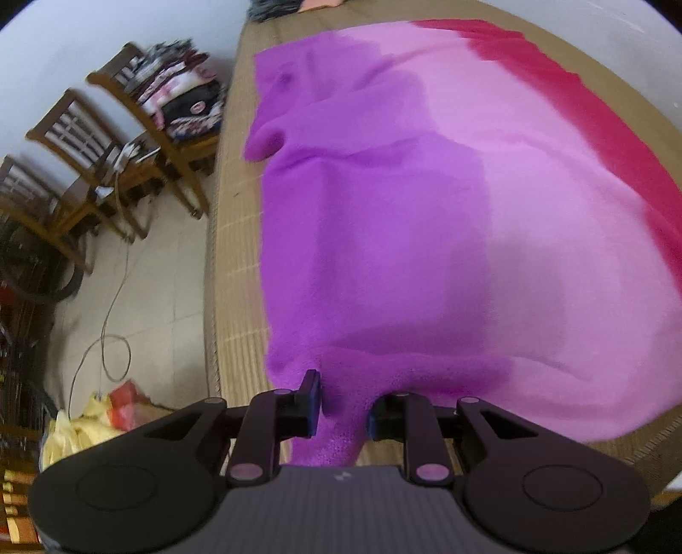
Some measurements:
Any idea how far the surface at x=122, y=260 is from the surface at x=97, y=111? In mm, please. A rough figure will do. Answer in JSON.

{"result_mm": 856}

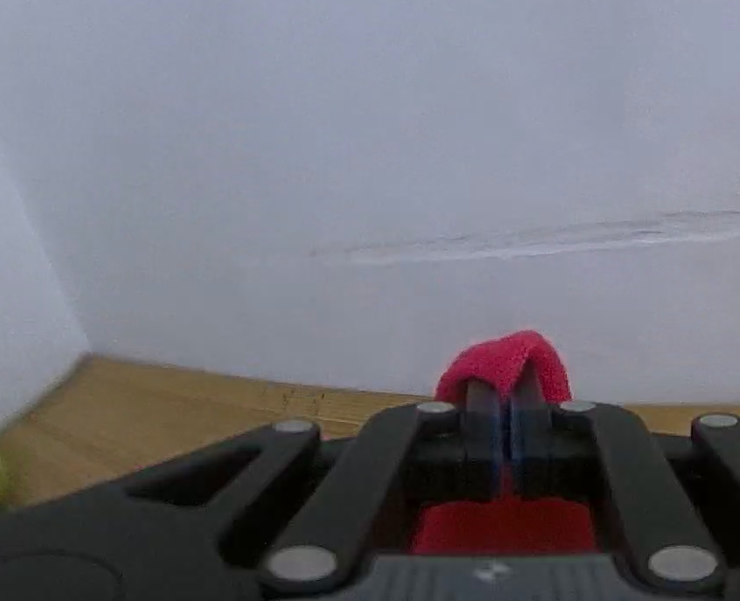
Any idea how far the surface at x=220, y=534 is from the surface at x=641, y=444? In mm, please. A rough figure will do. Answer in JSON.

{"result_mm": 59}

